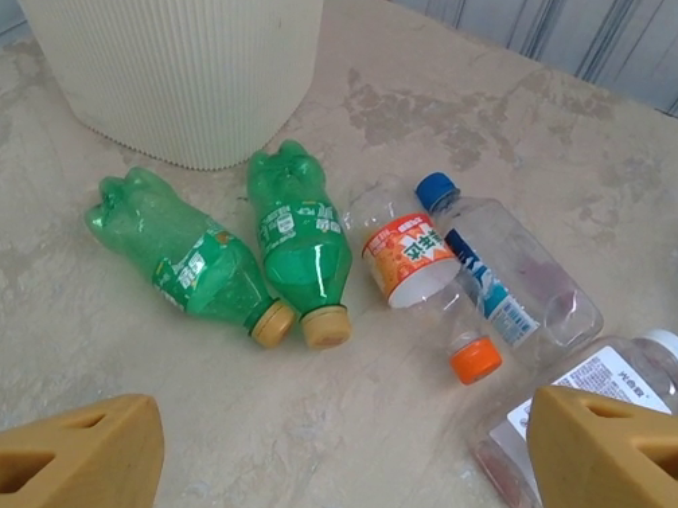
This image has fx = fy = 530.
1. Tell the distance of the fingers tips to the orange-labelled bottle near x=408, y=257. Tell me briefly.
Distance from the claw tips to the orange-labelled bottle near x=408, y=257 is estimated at 262 mm.
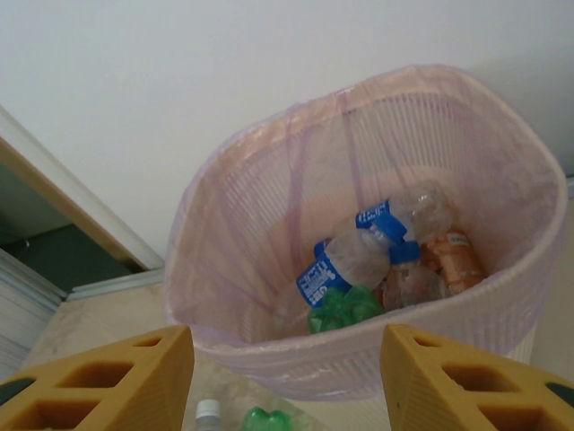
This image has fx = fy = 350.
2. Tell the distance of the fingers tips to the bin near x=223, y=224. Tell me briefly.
Distance from the claw tips to the bin near x=223, y=224 is estimated at 253 mm.
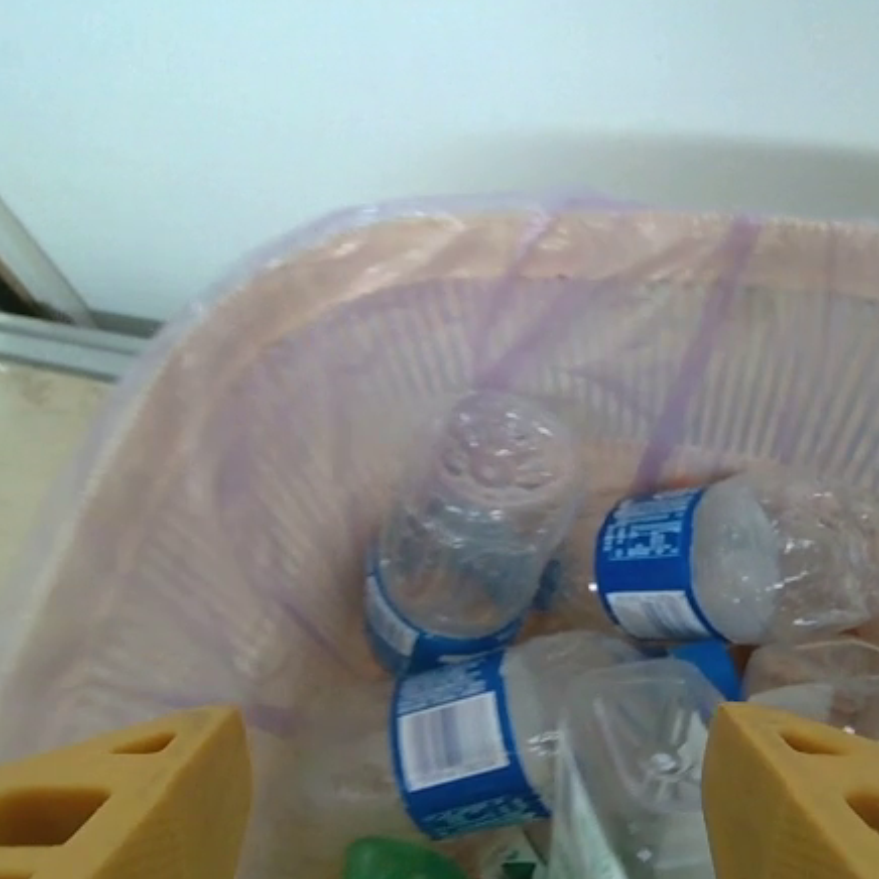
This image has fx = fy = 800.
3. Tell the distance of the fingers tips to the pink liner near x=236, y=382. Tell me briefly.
Distance from the claw tips to the pink liner near x=236, y=382 is estimated at 161 mm.
